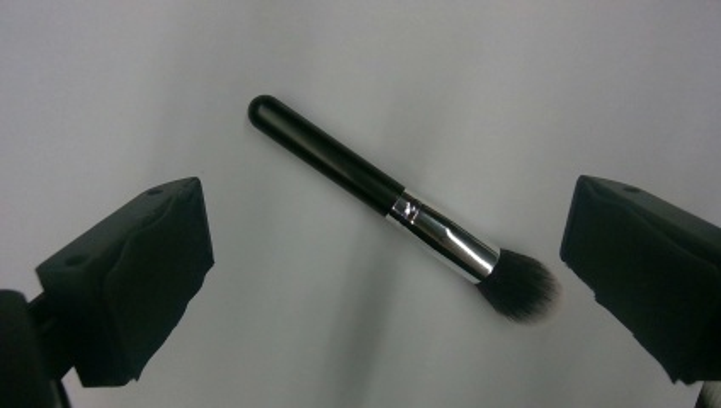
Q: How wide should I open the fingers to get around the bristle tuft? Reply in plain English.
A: Close to 2.9 centimeters.
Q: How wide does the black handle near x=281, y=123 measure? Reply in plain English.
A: About 1.4 centimeters, judging by the image.
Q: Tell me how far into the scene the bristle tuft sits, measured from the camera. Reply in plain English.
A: 15.8 centimeters.
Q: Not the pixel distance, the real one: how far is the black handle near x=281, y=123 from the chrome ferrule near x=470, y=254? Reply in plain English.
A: Close to 10.0 centimeters.
